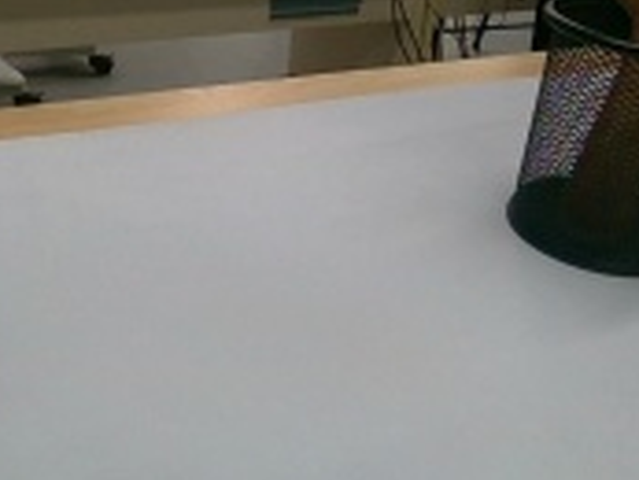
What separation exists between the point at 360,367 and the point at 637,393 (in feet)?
0.306

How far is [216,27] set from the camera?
156.4 cm

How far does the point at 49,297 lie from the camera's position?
296mm

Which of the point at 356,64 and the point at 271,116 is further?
the point at 356,64

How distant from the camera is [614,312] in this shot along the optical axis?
0.324 m

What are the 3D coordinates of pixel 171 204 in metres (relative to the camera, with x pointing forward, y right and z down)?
(0.365, -0.069, -0.016)

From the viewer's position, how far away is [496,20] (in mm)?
1857

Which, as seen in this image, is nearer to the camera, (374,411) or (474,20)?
(374,411)

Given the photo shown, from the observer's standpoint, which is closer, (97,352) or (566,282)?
(97,352)

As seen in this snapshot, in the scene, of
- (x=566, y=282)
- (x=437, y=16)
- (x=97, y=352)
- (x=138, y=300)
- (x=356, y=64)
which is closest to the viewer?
(x=97, y=352)

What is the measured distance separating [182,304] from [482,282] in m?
0.121

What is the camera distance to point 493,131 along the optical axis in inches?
18.75

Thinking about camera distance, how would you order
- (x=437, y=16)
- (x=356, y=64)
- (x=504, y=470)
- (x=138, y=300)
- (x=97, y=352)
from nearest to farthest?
(x=504, y=470), (x=97, y=352), (x=138, y=300), (x=437, y=16), (x=356, y=64)

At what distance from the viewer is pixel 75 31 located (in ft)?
4.710

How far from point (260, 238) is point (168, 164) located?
8.3cm

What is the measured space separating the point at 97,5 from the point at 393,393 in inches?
52.31

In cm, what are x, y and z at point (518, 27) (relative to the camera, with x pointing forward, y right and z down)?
(191.8, 47.0, -50.6)

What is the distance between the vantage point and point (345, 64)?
1.953 metres

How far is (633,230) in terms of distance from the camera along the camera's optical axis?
1.116 feet

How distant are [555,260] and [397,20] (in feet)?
4.803

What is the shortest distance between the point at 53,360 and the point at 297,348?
3.29 inches

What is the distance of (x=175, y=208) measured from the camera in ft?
1.185

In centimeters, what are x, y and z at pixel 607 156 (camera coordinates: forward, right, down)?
(32.8, 11.4, -3.4)
